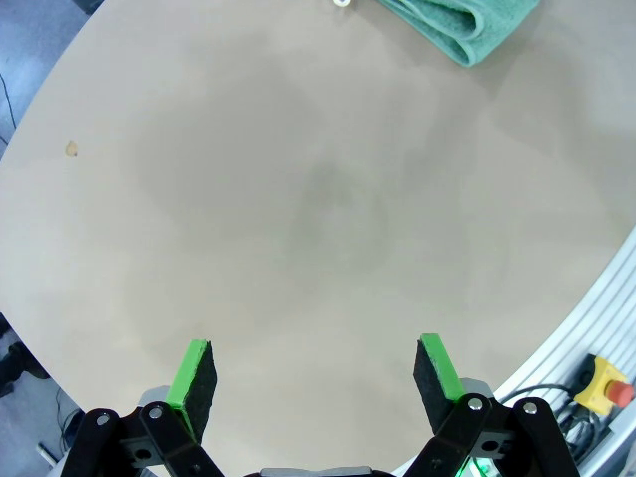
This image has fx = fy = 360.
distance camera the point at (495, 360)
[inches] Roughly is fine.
I'd say 13 inches.

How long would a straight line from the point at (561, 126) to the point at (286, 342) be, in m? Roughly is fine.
Roughly 0.34 meters in a straight line.

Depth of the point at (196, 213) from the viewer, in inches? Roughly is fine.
Approximately 12 inches.

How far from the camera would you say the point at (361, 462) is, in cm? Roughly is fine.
Estimated at 34 centimeters.

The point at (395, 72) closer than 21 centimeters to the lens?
no

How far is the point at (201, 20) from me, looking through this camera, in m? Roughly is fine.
Depth: 0.29 meters.

